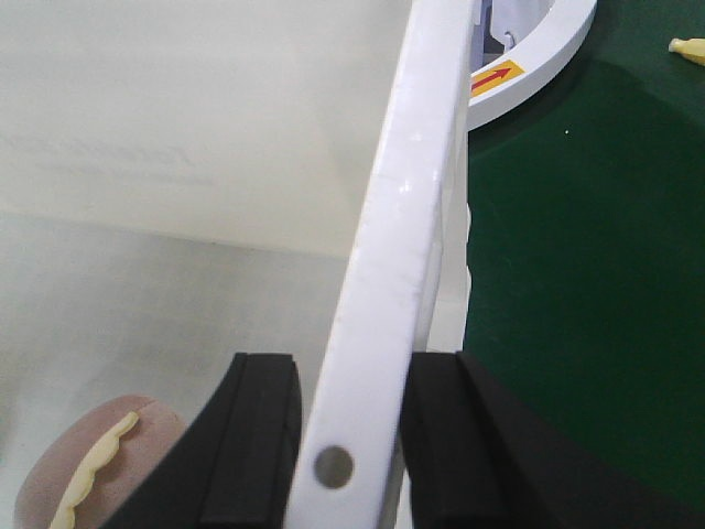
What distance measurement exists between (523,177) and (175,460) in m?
0.468

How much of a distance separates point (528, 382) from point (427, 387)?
0.334 m

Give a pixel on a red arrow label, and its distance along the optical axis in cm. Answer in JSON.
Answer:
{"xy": [502, 74], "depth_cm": 51.6}

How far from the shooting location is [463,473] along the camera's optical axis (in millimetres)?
77

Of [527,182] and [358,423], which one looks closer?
[358,423]

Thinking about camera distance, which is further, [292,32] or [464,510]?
[292,32]

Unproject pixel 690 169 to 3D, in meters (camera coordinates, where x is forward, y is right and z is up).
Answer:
(0.481, 0.296, 0.068)

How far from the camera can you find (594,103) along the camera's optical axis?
542 millimetres

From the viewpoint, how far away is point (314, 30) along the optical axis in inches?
8.11

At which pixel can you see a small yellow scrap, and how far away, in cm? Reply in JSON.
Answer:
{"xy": [687, 45], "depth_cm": 53.7}

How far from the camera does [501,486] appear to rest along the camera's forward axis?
7.5cm

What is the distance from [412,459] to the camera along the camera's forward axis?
9.2 centimetres

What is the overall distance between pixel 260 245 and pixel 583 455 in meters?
0.314

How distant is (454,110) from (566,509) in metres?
0.083

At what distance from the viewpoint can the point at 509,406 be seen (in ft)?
0.285

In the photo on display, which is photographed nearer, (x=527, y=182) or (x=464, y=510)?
(x=464, y=510)

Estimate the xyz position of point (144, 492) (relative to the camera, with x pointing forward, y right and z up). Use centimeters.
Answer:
(7.2, -2.7, -3.2)

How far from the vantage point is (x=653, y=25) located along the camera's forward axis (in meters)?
0.571

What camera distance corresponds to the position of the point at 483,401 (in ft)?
0.286
